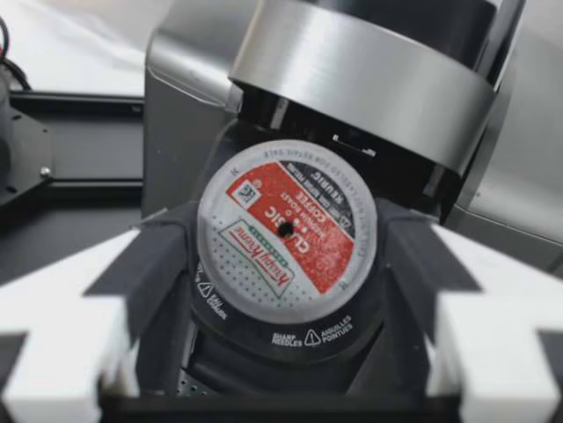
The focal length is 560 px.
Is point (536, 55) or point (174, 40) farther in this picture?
point (536, 55)

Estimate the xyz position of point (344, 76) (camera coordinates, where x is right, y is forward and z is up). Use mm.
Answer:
(20, 169, 43)

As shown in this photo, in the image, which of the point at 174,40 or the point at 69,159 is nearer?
the point at 174,40

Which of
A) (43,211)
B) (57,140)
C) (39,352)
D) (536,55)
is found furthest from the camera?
(57,140)

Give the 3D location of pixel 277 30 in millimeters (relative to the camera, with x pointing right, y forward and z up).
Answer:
(0, 179, 61)

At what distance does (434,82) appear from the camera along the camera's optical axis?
0.171 m

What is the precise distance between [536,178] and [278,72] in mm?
147

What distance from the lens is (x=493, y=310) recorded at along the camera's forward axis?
67mm

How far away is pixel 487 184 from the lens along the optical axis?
9.94 inches

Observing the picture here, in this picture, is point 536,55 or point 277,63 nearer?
point 277,63

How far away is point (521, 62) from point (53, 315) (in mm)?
310

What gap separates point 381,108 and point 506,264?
9.7 cm

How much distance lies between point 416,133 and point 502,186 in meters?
0.100

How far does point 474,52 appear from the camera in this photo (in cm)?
19.1

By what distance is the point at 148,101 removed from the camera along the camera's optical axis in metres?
0.293

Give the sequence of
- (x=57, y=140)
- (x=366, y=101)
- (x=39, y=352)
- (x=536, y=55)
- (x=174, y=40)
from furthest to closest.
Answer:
(x=57, y=140), (x=536, y=55), (x=174, y=40), (x=366, y=101), (x=39, y=352)

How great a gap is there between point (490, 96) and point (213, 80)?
13.3 centimetres

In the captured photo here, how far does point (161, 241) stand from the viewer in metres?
0.096

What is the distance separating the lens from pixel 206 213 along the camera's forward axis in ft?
0.400

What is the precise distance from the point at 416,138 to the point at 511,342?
0.393 feet

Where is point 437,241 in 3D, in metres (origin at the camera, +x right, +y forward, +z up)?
(0.026, 0.091, -0.004)

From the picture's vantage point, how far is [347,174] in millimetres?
121

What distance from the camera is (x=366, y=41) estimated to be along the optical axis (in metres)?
0.167
